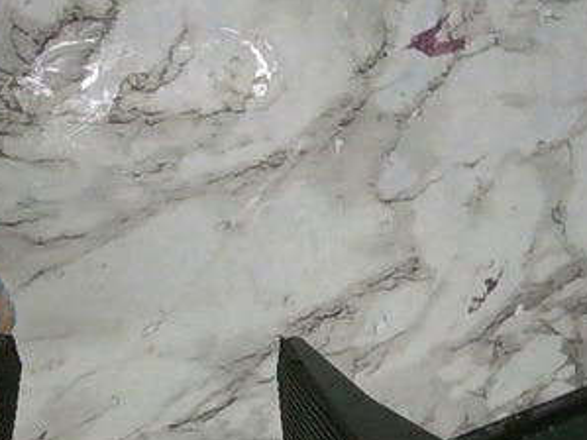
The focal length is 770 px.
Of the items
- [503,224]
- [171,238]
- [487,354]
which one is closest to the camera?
[171,238]

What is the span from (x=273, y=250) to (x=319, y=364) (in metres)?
0.16

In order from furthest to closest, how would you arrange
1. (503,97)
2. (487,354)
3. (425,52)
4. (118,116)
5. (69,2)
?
1. (487,354)
2. (503,97)
3. (425,52)
4. (118,116)
5. (69,2)

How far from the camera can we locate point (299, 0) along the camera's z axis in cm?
24.8

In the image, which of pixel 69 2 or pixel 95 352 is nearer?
pixel 69 2

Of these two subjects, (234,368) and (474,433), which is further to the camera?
(474,433)

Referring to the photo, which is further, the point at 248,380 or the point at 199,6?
the point at 248,380

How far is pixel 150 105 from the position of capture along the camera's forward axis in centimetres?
23.0

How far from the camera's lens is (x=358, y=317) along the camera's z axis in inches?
12.96

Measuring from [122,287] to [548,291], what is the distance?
0.24m

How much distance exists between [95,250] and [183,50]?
2.68 inches

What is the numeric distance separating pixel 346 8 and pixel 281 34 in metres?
0.03

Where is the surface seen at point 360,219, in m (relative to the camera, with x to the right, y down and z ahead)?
(0.025, 0.000, 0.304)

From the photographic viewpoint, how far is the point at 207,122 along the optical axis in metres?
0.24

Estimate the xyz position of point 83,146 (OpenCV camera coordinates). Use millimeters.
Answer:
(-62, -22, 223)

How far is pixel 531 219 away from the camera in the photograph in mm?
371

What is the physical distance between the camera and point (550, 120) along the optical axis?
1.145ft

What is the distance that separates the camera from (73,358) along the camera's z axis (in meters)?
0.25

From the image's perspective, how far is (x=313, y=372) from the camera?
124 mm

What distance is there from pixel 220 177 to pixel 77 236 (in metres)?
0.05

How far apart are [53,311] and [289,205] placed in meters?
0.09

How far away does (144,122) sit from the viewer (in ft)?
0.76

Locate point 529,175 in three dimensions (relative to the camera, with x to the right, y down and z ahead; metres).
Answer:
(0.102, -0.019, 0.356)
